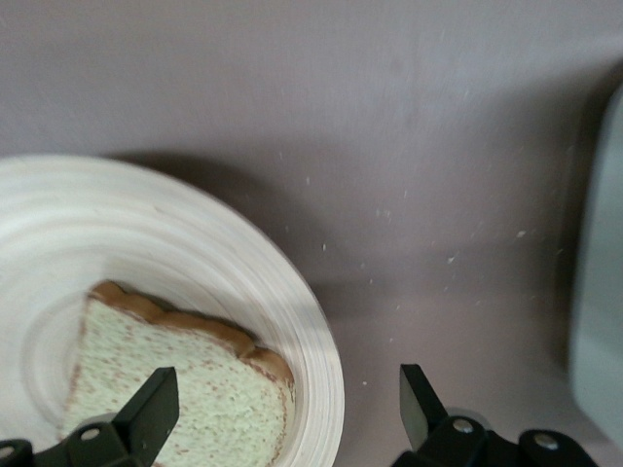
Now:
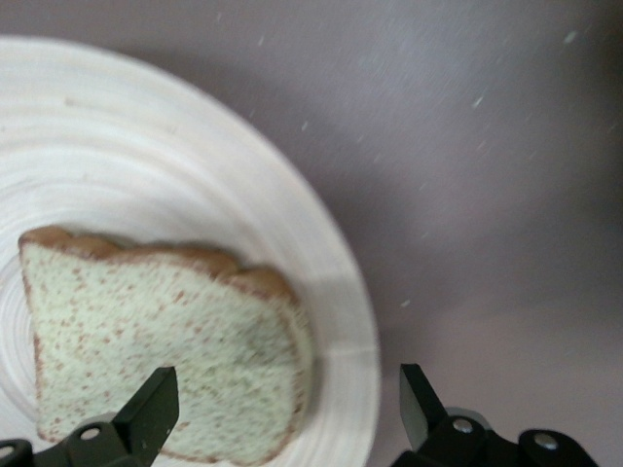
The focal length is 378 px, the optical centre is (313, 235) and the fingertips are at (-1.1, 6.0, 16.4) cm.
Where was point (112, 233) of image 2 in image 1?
[158, 296]
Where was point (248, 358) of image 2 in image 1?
[249, 415]
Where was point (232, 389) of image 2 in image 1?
[230, 433]
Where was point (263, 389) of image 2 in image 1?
[254, 438]
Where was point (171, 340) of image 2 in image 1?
[191, 390]
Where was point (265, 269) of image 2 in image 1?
[273, 352]
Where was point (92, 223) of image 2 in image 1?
[144, 286]
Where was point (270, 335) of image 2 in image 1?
[270, 404]
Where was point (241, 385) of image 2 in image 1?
[238, 432]
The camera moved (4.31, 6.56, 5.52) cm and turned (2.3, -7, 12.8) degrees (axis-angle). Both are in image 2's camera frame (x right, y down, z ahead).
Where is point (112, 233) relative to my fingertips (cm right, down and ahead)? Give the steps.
In image 1: (158, 296)
Lens distortion: small
With the camera's turn undone = (158, 296) rotated by (-2.3, 7, -12.8) degrees = (226, 336)
Disparity in x = 226 - 112 = 114 px
Pixels from centre = 226 - 313 = -87 px
Depth = (focal length * move right - pixels from centre * move ahead) / disparity = (378 * 4.31 - (-87) * 5.52) / 114 = (1629.18 - (-480.24)) / 114 = 2109.42 / 114 = 18.5 cm
Right of the camera ~ -10.0 cm
Down from the camera ~ -0.1 cm
Offset = (right, down, depth) - fingertips = (-10.0, -0.1, 18.5) - (-1.1, 6.0, 16.4) = (-8.9, -6.1, 2.1) cm
Would closing now pinch that exact spot? no
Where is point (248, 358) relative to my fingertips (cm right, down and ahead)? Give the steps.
In image 1: (249, 415)
Lens distortion: small
With the camera's turn undone = (249, 415) rotated by (-2.3, 7, -12.8) degrees = (338, 437)
Disparity in x = 338 - 248 = 90 px
Pixels from centre = 338 - 313 = 25 px
Depth = (focal length * move right - pixels from centre * move ahead) / disparity = (378 * 4.31 - 25 * 5.52) / 90 = (1629.18 - 138) / 90 = 1491.18 / 90 = 16.6 cm
Right of the camera = (x - centre x) * depth / focal length = (248 - 313) * 16.6 / 378 = -2.9 cm
Down from the camera = (y - centre y) * depth / focal length = (358 - 235) * 16.6 / 378 = 5.4 cm
Offset = (right, down, depth) - fingertips = (-2.9, 5.4, 16.6) - (-1.1, 6.0, 16.4) = (-1.8, -0.6, 0.2) cm
Would closing now pinch that exact spot? yes
